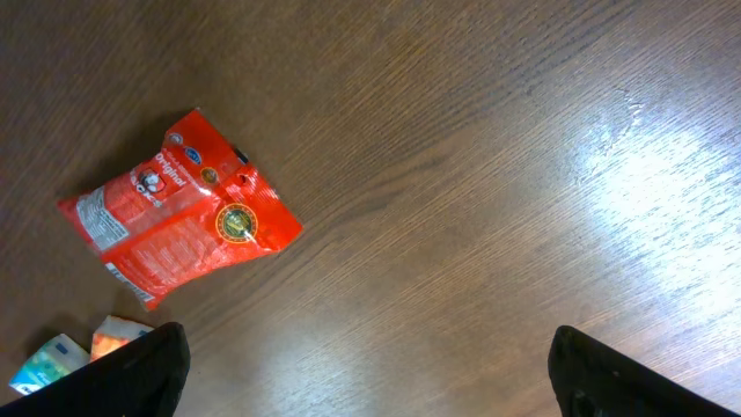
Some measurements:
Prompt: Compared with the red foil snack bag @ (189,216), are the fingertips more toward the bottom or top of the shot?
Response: bottom

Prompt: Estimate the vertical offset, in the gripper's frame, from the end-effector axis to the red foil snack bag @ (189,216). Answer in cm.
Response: 4 cm down

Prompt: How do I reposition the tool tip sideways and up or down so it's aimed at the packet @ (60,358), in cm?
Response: 29 cm left, 20 cm down

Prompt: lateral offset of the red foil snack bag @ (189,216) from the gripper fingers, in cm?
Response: 12 cm left

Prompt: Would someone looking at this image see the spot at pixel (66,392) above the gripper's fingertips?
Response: no

